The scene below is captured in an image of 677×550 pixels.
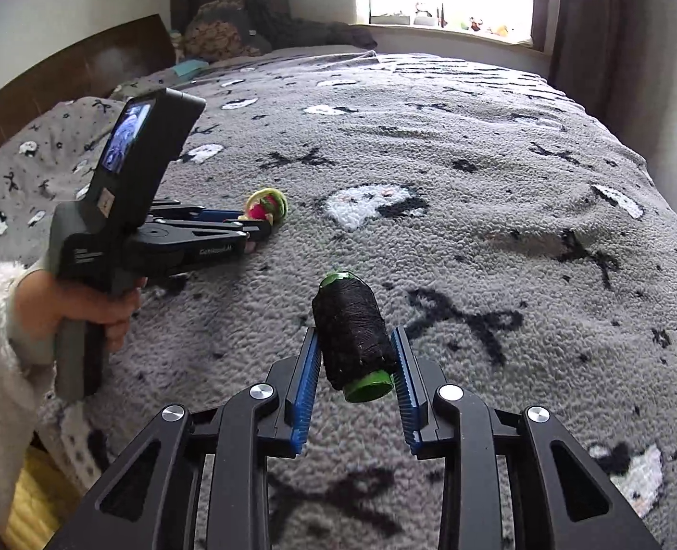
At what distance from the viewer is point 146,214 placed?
13.5 centimetres

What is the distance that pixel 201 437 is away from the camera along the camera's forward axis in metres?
0.064

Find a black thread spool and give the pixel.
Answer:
(353,333)

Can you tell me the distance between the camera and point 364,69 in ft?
2.213

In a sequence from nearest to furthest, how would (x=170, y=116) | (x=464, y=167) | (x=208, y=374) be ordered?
(x=170, y=116), (x=208, y=374), (x=464, y=167)

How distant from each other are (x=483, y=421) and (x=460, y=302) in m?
0.140

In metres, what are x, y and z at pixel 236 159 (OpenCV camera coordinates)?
(-0.141, -0.156, 0.367)

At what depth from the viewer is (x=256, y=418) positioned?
0.074 meters

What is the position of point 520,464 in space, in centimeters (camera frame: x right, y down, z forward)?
(4.7, 5.1, 5.5)

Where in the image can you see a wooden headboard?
[65, 74]

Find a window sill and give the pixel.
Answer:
(449, 40)

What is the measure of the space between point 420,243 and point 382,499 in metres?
0.187

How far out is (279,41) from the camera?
1.217 m

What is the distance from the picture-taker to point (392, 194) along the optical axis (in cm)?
28.1

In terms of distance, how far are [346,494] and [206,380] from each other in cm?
11.1

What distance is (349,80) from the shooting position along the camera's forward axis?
59.4 cm

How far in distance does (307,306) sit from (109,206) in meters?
0.142

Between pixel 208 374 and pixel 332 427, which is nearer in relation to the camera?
pixel 332 427

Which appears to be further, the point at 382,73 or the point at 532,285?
the point at 382,73

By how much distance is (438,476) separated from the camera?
4.77 inches
